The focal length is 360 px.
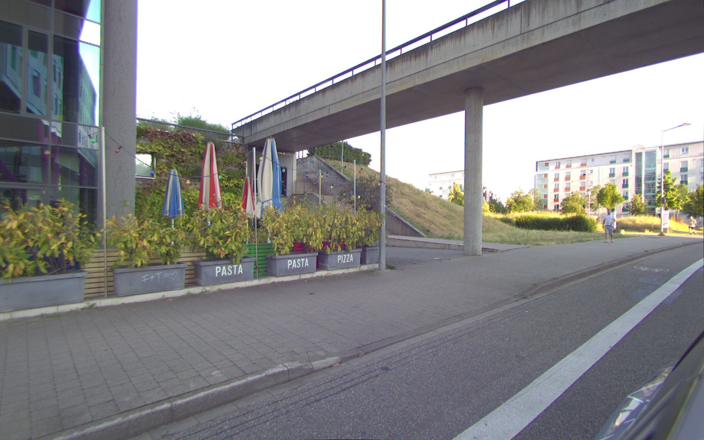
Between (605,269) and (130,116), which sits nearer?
(130,116)

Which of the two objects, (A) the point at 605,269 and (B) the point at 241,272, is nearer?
(B) the point at 241,272

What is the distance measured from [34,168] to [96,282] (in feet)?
28.1

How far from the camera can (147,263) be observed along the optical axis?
6.09 m

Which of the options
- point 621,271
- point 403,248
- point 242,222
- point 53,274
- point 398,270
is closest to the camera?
point 53,274

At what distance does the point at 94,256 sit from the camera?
5.64 metres

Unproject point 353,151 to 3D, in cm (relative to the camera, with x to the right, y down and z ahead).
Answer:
(51, -512, 3039)

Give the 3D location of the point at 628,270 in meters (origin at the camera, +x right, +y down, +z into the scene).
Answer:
(7.49, 1.40, 9.69)

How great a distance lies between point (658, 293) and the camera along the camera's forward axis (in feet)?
22.6

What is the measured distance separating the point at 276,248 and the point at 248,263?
1.03m

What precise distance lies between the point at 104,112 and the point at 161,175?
478 inches

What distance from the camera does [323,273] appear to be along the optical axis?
8.06 meters

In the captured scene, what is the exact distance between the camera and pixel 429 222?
22341mm

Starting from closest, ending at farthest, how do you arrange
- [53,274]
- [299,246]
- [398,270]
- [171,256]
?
[53,274] → [171,256] → [299,246] → [398,270]

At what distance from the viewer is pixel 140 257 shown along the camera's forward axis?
5.55m

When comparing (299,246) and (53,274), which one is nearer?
(53,274)

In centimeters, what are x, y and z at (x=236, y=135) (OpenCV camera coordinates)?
(-664, -464, 2177)

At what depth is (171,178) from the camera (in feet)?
51.1

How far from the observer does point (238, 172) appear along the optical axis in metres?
21.3

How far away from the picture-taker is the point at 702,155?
77.3 m

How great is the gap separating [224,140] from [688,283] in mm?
19987

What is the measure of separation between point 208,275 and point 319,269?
252 cm

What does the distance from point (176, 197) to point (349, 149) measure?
659 inches
